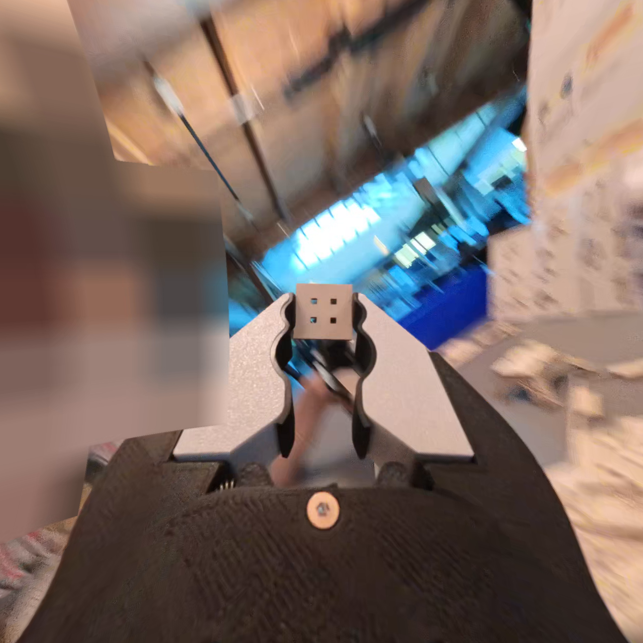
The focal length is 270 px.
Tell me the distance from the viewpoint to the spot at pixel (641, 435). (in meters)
0.178 meters
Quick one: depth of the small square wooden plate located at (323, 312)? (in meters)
0.152 meters
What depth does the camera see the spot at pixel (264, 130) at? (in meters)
3.467 meters
